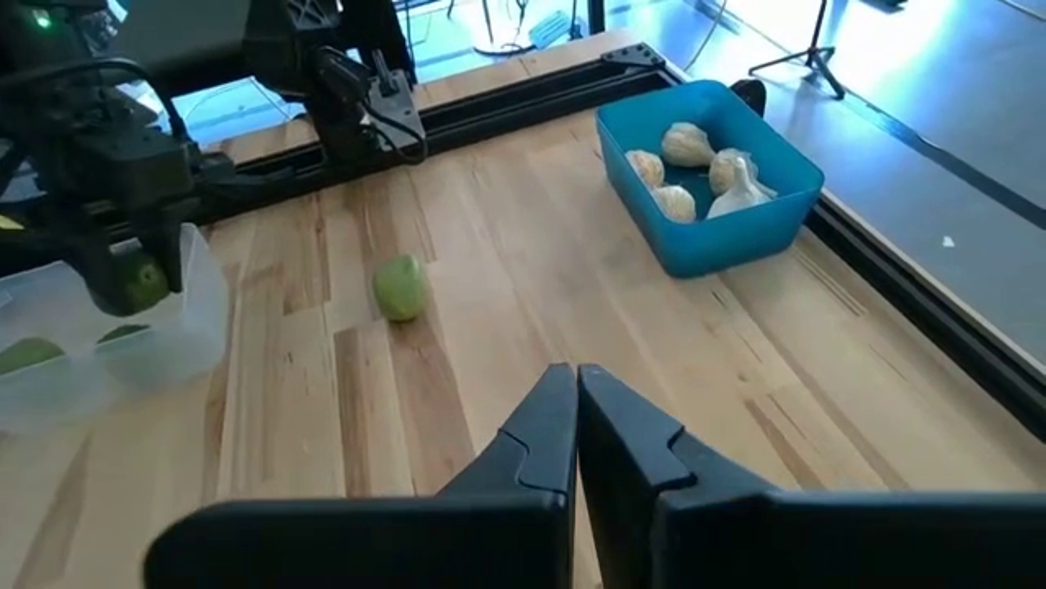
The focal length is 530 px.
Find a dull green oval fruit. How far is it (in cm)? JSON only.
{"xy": [401, 292], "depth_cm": 42.0}
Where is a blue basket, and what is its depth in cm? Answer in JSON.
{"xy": [713, 244], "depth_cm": 39.7}
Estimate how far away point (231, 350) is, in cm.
44.3
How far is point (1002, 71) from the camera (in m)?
2.055
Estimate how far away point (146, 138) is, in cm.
34.4
